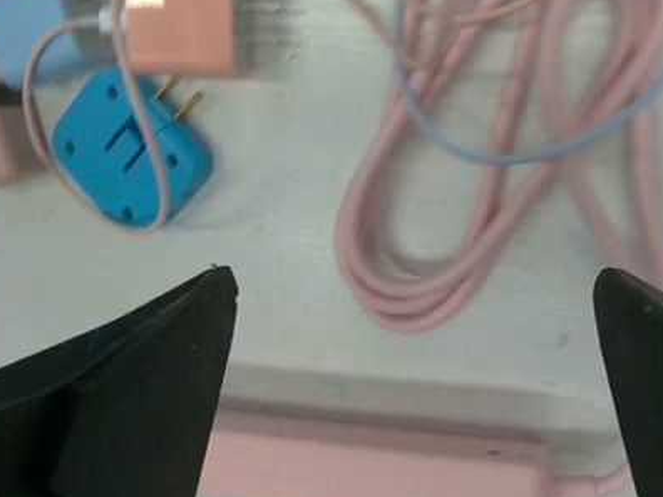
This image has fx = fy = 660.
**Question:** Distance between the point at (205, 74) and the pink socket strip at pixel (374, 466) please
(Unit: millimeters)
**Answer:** 166 mm

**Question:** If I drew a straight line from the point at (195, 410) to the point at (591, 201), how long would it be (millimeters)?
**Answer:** 173 mm

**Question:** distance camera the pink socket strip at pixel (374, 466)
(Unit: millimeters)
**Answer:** 258 mm

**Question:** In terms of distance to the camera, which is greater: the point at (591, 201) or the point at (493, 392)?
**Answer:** the point at (493, 392)

